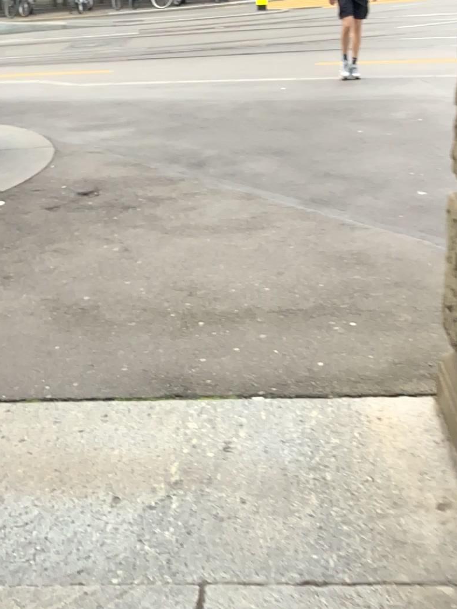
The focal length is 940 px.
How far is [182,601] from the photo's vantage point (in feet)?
7.25

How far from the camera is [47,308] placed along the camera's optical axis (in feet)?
13.7

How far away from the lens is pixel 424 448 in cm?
288

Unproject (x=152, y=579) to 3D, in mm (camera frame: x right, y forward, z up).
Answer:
(-185, 2299, -674)

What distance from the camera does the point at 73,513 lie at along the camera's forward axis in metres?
2.61

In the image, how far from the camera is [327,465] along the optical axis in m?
2.81

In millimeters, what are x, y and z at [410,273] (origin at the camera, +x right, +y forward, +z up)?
(869, 4451, 148)

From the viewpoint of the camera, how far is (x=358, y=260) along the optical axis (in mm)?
4633

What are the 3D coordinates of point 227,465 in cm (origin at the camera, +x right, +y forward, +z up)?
(0, 285, -49)

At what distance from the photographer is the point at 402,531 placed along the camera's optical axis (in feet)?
8.06

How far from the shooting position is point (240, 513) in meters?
2.58

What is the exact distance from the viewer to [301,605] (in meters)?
2.18
